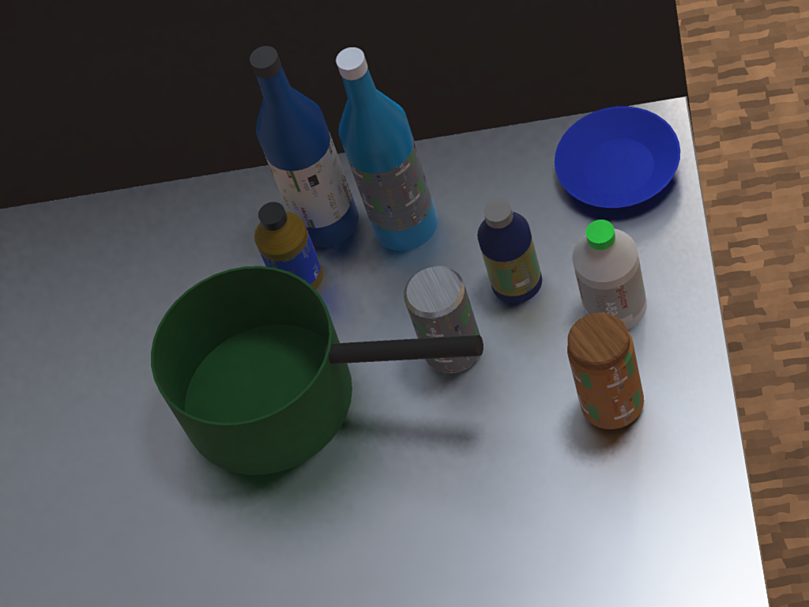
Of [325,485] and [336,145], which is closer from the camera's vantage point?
[325,485]

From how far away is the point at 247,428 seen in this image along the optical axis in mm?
2226

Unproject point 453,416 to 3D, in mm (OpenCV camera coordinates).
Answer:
(53, 122, 2307)

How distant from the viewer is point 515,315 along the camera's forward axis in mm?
2362

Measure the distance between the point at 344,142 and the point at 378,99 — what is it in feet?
0.22

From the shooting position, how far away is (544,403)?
2.29 metres

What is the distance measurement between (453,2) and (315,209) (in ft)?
1.81

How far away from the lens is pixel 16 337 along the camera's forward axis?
2.48m

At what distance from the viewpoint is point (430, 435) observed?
2.30 m

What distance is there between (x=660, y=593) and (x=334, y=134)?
111.6 cm

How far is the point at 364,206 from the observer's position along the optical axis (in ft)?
8.15

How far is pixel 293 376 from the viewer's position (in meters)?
2.37

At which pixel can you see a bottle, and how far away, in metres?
[384,160], 2.299 metres

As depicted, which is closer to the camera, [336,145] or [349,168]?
[349,168]

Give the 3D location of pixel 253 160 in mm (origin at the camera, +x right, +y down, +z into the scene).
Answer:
(-220, -208, 3097)

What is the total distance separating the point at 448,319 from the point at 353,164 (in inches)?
8.33

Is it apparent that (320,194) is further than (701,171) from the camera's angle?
No

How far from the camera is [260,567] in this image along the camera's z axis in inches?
88.64
